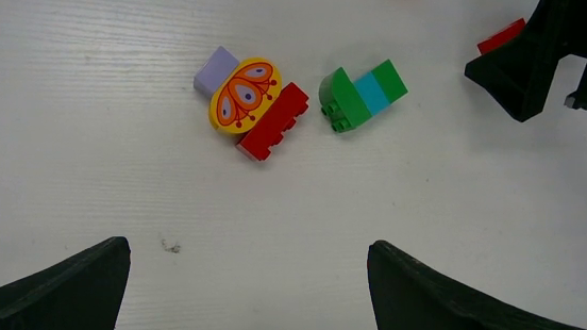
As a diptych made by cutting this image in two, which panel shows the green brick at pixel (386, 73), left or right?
right
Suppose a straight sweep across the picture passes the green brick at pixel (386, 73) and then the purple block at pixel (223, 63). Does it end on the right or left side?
left
